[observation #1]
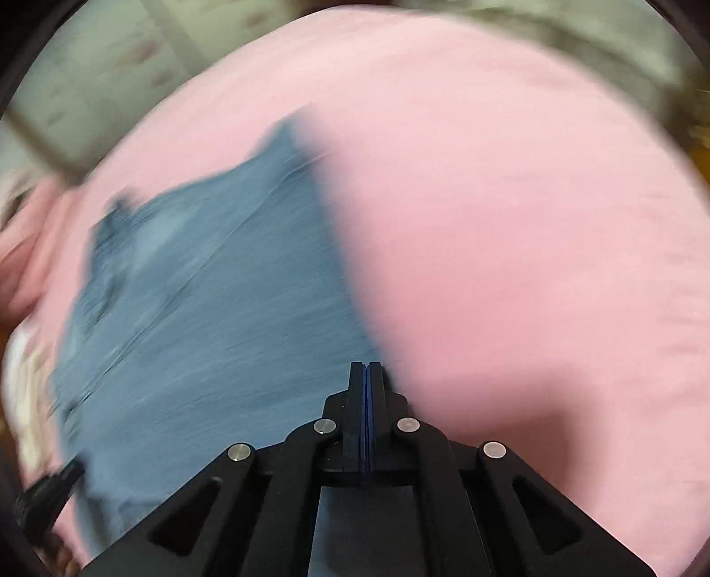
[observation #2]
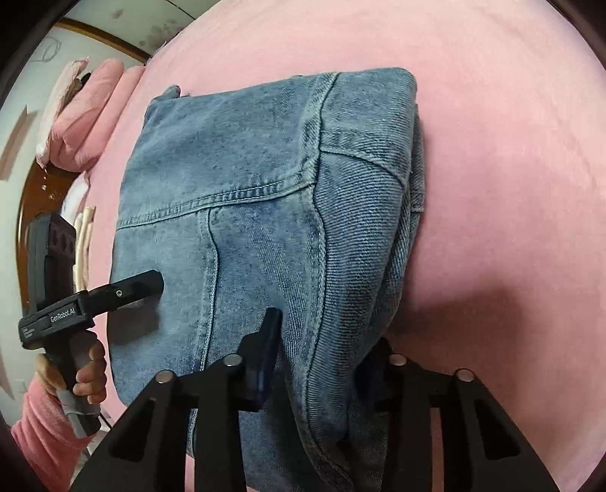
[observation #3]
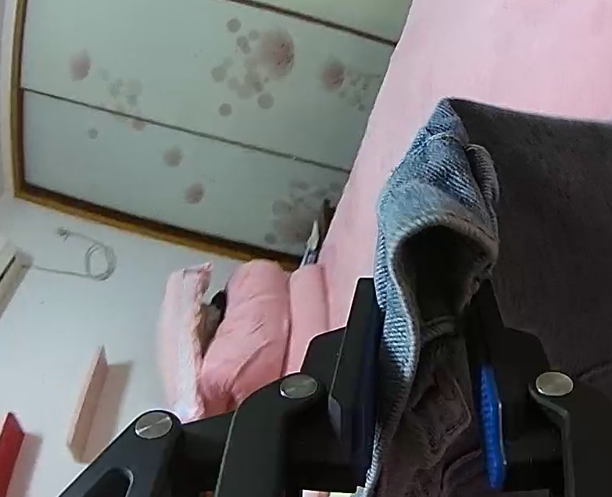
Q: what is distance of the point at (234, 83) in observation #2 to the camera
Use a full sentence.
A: The point at (234, 83) in observation #2 sits 17.8 centimetres from the camera.
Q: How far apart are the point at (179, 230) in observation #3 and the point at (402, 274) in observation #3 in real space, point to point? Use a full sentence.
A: distance from the point at (179, 230) in observation #3 to the point at (402, 274) in observation #3 is roughly 289.7 centimetres
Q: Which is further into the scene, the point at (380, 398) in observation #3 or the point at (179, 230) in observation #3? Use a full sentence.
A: Comparing how far the point at (380, 398) in observation #3 and the point at (179, 230) in observation #3 are from the camera, the farther is the point at (179, 230) in observation #3.
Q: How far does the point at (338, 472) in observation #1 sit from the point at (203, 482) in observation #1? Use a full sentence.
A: The Euclidean distance from the point at (203, 482) in observation #1 to the point at (338, 472) in observation #1 measures 3.4 centimetres.
